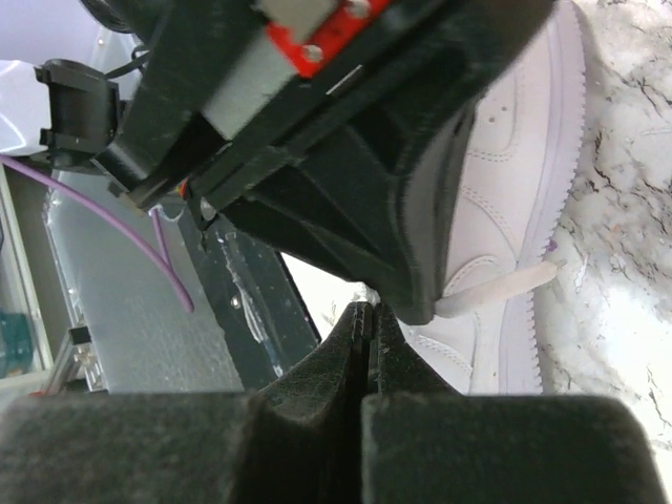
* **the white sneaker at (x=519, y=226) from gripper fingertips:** 2.8 inches
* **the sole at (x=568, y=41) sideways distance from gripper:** right: 3.2 inches
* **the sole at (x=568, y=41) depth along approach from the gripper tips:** 4.3 inches
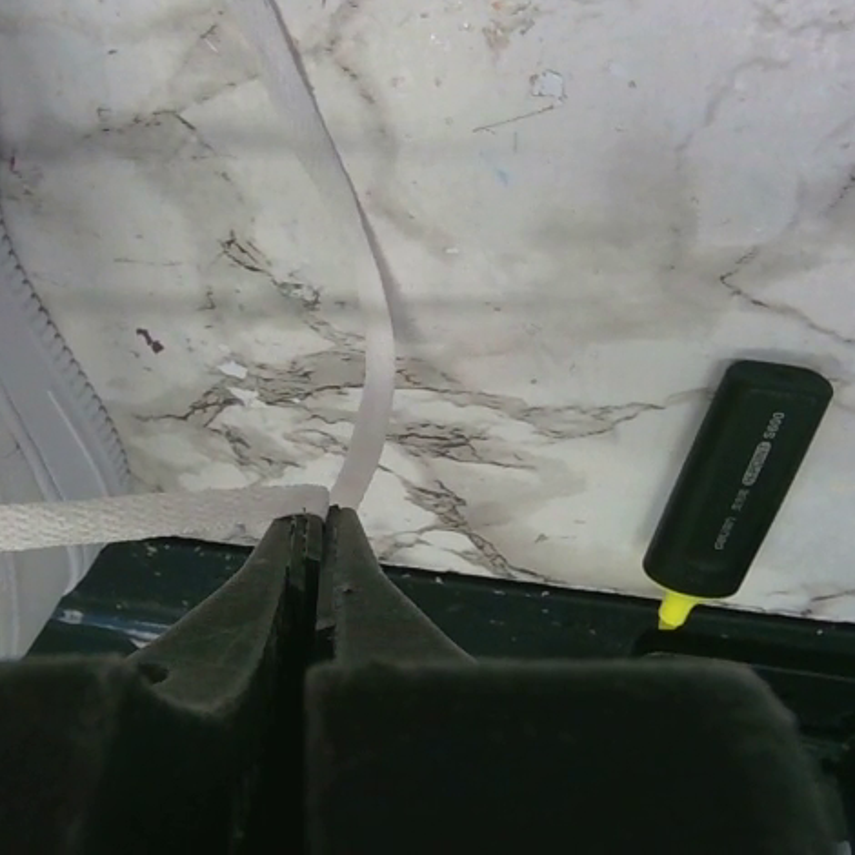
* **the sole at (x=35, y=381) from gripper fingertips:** 4.8 inches
